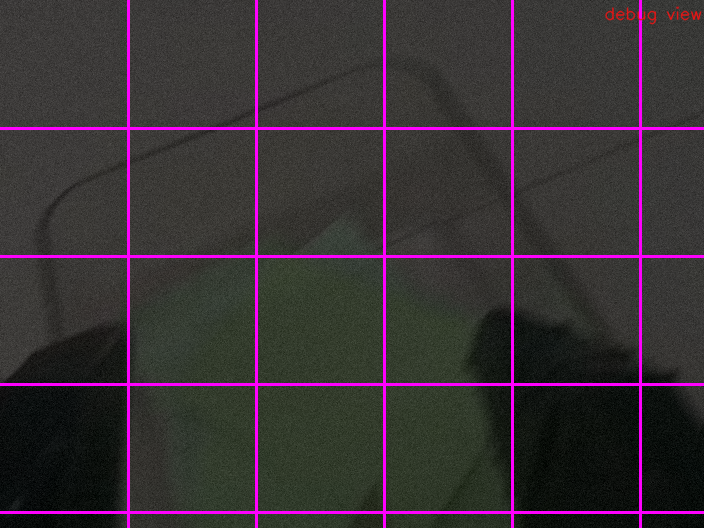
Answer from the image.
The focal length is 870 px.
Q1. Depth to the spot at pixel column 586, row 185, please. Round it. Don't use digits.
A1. Twenty-seven centimetres.

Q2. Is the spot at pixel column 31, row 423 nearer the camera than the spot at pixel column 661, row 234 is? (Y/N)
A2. Y.

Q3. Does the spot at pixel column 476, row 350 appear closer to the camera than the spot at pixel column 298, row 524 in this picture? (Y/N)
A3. Y.

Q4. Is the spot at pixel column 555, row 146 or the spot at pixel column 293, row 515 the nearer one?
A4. The spot at pixel column 293, row 515.

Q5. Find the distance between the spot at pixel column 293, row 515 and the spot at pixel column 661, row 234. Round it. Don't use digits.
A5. Thirteen centimetres.

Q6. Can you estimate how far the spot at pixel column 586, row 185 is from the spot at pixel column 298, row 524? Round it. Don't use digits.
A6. Thirteen centimetres.

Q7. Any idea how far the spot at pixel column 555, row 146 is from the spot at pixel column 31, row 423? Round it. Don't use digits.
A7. Twenty-three centimetres.

